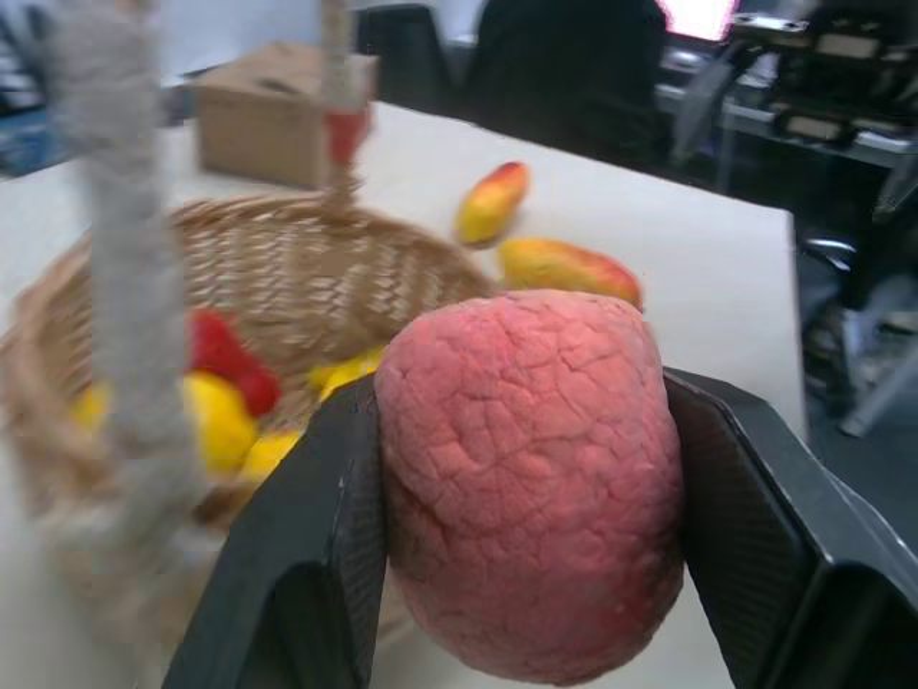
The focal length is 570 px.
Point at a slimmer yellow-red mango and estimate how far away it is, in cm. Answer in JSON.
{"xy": [489, 207], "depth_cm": 51.5}
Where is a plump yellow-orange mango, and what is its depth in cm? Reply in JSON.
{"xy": [537, 264], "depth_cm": 43.4}
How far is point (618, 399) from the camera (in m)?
0.07
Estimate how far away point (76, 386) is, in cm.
20.9
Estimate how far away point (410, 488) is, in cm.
7.6
